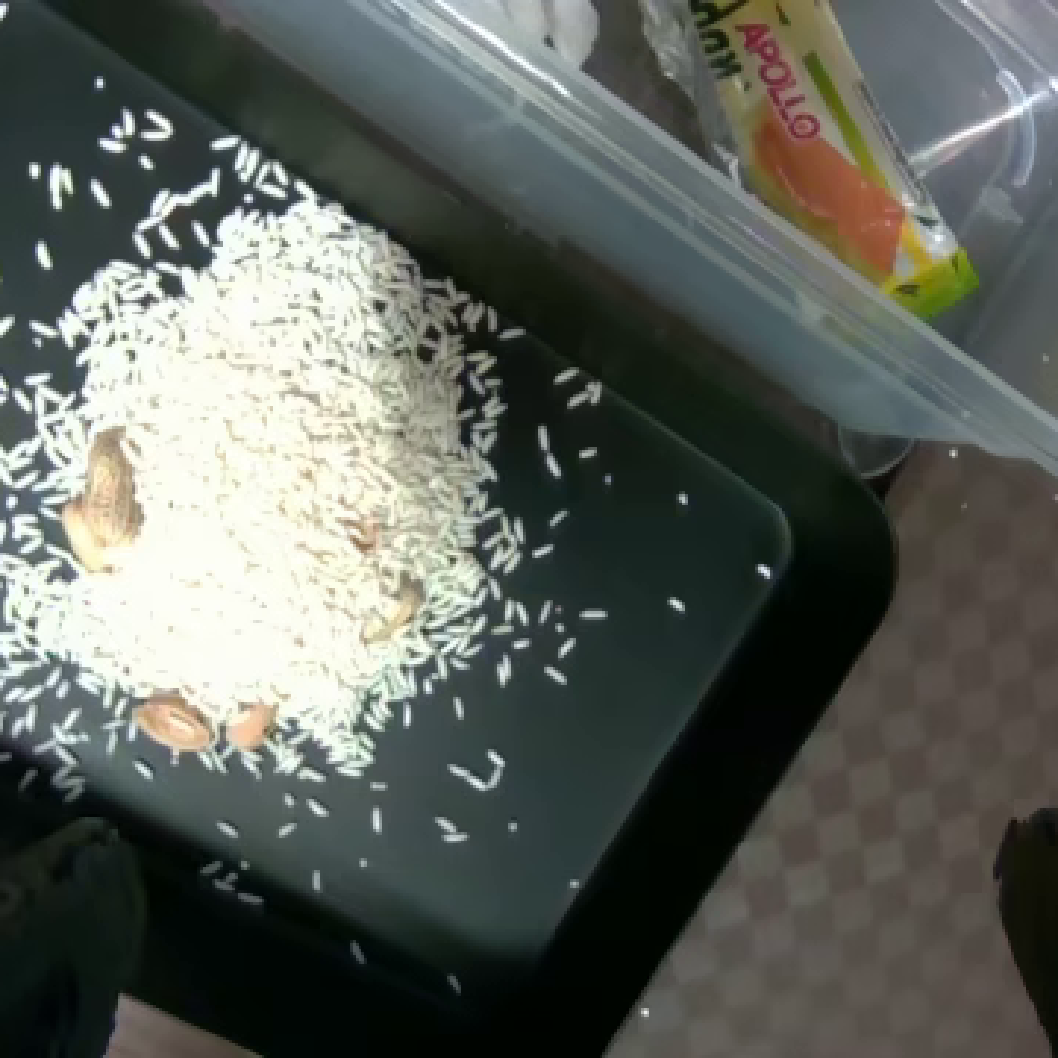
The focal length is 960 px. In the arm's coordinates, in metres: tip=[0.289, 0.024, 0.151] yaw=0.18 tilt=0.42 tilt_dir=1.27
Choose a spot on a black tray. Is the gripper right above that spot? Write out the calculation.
Black tray: at (636, 818)
Going straight down, the gripper lands at: (433, 607)
Error right in the picture ≈ 0.056 m
Error up in the picture ≈ -0.061 m
Picture right, in the arm's axes = (cos(yaw), sin(yaw)) = (cos(0.18), sin(0.18)) = (0.984, 0.179)
Picture up, in the arm's axes = (-sin(yaw), cos(yaw)) = (-0.179, 0.984)
Move = error right * picture right + error up * picture up = 0.056 * (0.984, 0.179) + (-0.061) * (-0.179, 0.984) = (0.066, -0.050) m
New position = tip + move = (0.289, 0.024) + (0.066, -0.050) = (0.355, -0.026) m
Distance to move = sqrt(0.066^2 + (-0.050)^2) = 0.083 m
Lined up (within 0.02 m)? 0.083 >= 0.02, so no
